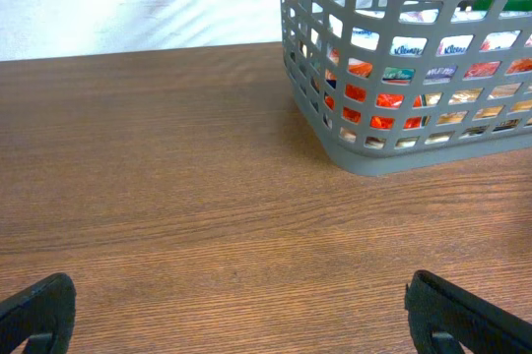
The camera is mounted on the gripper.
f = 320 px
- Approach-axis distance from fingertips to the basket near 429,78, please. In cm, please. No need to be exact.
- Around 19 cm to go.
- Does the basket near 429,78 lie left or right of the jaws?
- It's right for the basket near 429,78.
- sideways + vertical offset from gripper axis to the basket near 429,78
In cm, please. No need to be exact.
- Move 14 cm to the right and 3 cm up.
